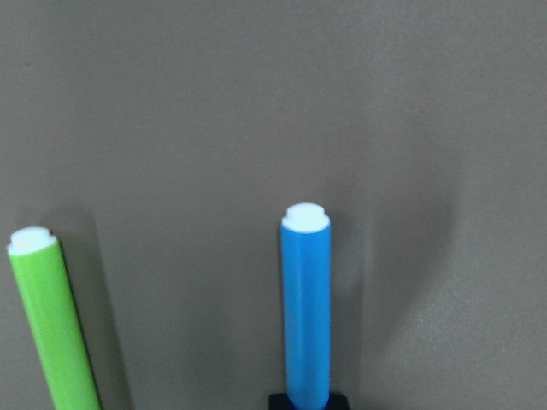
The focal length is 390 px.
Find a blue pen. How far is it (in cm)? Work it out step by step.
Position in the image: (306, 224)
Edges: (284, 306), (329, 306)
Apparent span = 329 - 284 = 45 px
Actual span ≈ 1.5 cm
Depth = focal length * actual span / apparent span = 390 * 1.5 / 45 = 13.0 cm
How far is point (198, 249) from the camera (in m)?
0.139
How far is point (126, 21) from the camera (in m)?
0.121
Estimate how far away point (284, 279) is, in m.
0.129
